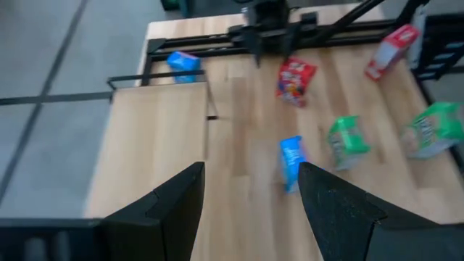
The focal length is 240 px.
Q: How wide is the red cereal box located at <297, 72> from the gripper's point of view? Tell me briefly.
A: Somewhere near 6.8 cm.
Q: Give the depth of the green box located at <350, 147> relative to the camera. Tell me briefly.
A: 42.1 cm.
